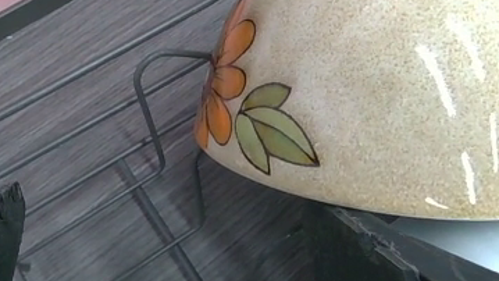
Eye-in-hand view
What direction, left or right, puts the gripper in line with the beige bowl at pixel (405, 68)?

right

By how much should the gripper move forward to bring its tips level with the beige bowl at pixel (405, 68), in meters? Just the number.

0.010

